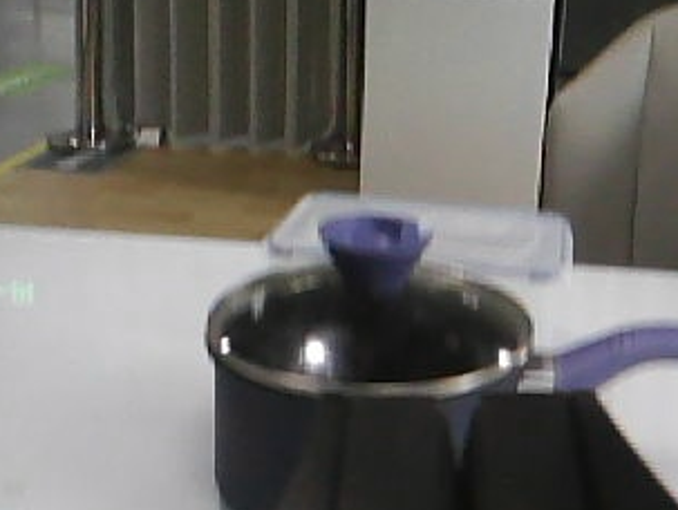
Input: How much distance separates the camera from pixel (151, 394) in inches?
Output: about 28.0 inches
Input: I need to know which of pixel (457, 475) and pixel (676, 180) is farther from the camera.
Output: pixel (676, 180)
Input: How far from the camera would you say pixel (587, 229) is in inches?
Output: about 64.7 inches
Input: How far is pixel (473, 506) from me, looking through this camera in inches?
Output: about 3.9 inches
